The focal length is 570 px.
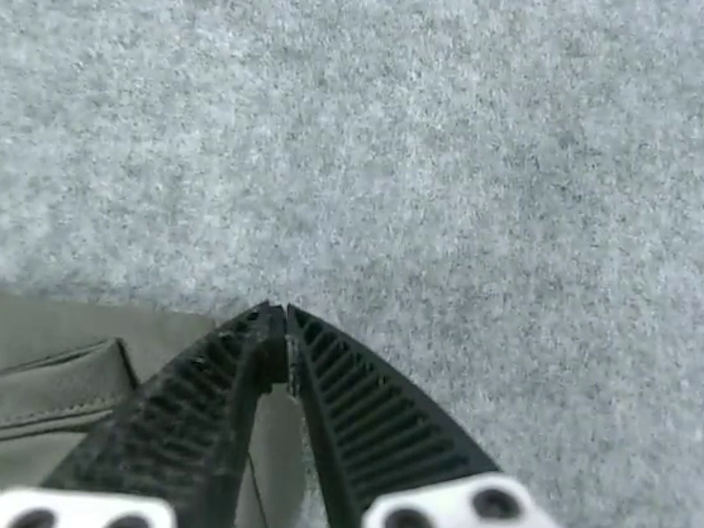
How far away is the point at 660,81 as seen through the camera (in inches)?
8.59

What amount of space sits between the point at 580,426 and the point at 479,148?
0.312ft

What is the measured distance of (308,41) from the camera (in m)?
0.182

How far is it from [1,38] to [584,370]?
20.6cm

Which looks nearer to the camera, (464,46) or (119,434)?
(119,434)

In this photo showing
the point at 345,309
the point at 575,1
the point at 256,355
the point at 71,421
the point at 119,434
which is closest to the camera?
the point at 119,434

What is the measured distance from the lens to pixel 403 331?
0.588ft

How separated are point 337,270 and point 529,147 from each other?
0.268 feet

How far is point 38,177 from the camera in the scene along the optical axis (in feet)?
0.525

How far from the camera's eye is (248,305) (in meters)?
0.168

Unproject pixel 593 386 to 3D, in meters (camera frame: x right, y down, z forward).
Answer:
(0.078, 0.040, 0.192)

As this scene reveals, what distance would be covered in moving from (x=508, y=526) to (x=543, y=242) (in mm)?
134

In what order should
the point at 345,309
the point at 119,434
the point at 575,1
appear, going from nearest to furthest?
the point at 119,434
the point at 345,309
the point at 575,1

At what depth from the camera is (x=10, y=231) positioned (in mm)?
156

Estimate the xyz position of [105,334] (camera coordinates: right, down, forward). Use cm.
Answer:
(-6.6, 1.9, 15.3)

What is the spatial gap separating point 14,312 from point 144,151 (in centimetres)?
5.7

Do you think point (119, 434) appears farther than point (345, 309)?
No

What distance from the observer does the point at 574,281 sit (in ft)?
0.645

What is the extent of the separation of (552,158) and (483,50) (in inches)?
1.77

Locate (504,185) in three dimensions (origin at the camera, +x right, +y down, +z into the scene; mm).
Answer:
(51, -26, 195)

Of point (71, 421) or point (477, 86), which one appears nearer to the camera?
point (71, 421)

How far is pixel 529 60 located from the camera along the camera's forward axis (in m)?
0.204

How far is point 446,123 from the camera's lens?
192mm
